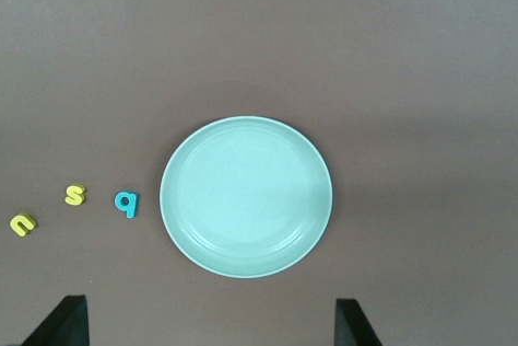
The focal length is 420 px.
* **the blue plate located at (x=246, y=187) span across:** 19.8 cm.
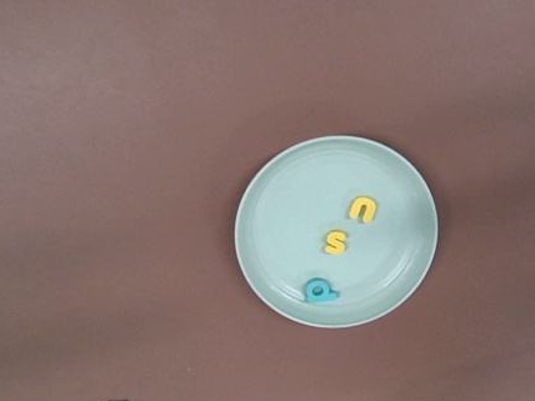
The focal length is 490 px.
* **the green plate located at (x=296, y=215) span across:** 19.7 cm.
